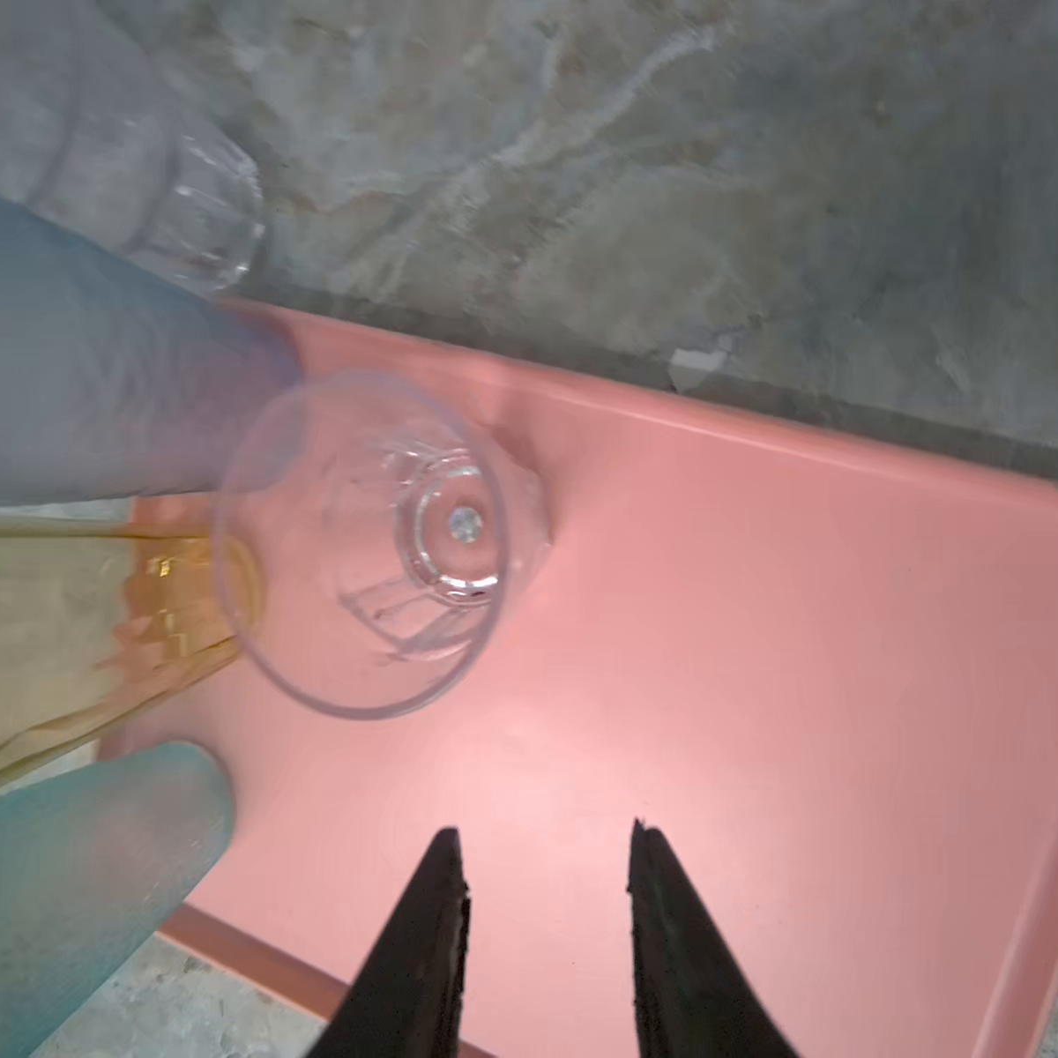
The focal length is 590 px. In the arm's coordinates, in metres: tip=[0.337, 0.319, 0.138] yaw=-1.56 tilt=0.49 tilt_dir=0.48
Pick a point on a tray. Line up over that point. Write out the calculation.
Tray: at (828, 655)
Where the gripper would land: (616, 654)
Offset right in the image ~ 0.075 m
Offset up in the image ~ 0.004 m
Image right, in the arm's axes = (cos(yaw), sin(yaw)) = (cos(-1.56), sin(-1.56)) = (0.011, -1.000)
Image up, in the arm's axes = (-sin(yaw), cos(yaw)) = (1.000, 0.011)
Move = offset right * image right + offset up * image up = 0.075 * (0.011, -1.000) + 0.004 * (1.000, 0.011) = (0.005, -0.075) m
Goal = tip + move = (0.337, 0.319) + (0.005, -0.075) = (0.342, 0.244) m
Length of the move = sqrt(0.005**2 + (-0.075)**2) = 0.075 m
Lined up already (within 0.02 m)? 0.075 >= 0.02, so no
